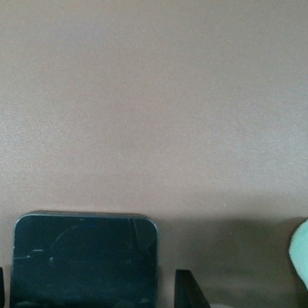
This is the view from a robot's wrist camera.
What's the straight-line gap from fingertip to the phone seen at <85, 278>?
approx. 1.7 centimetres
